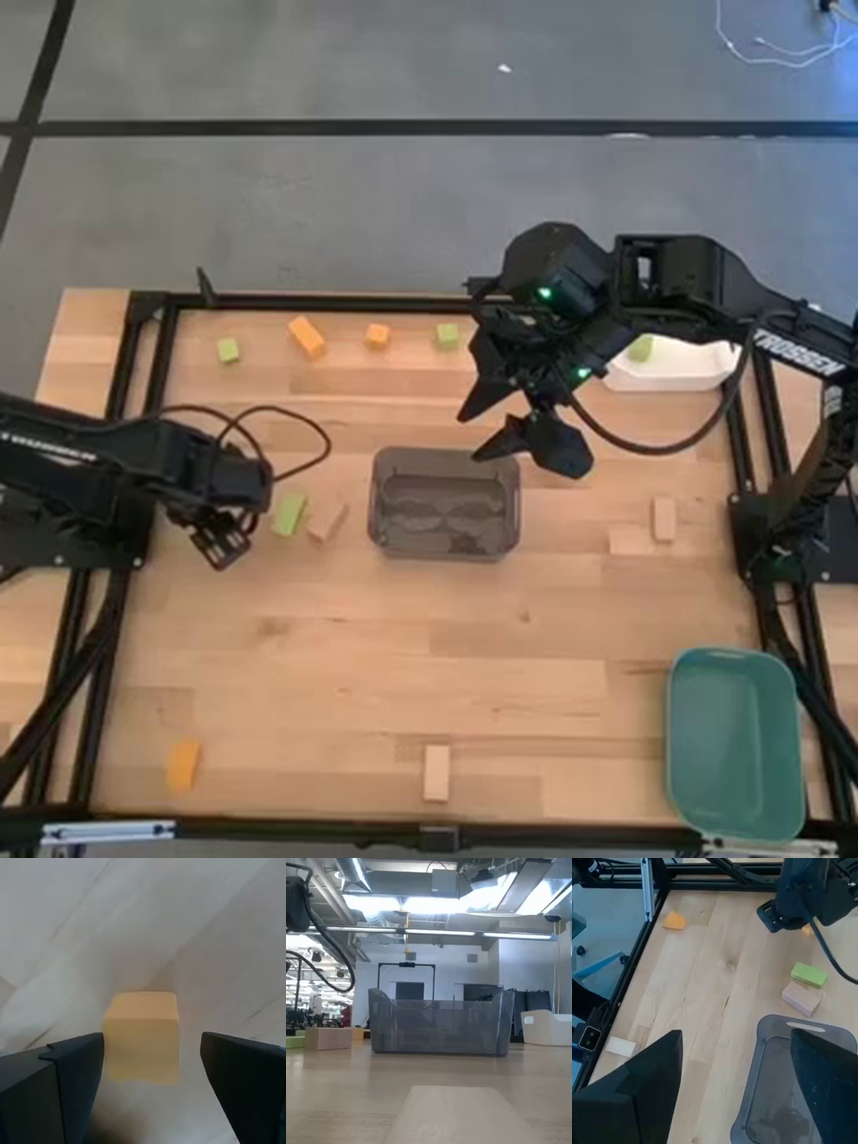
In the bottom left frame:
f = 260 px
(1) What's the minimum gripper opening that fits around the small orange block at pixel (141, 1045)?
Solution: 2.7 cm
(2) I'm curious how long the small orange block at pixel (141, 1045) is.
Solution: 3.8 cm
